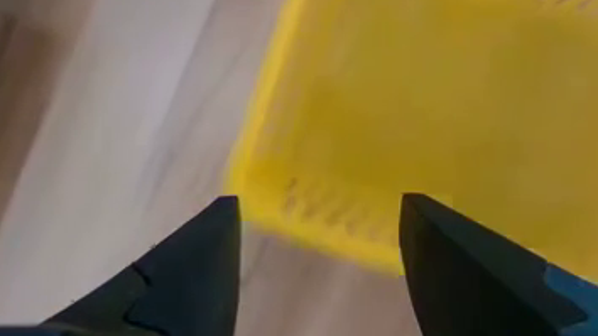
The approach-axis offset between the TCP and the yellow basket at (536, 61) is 11 centimetres.
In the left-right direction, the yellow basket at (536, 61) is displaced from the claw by 9 centimetres right.
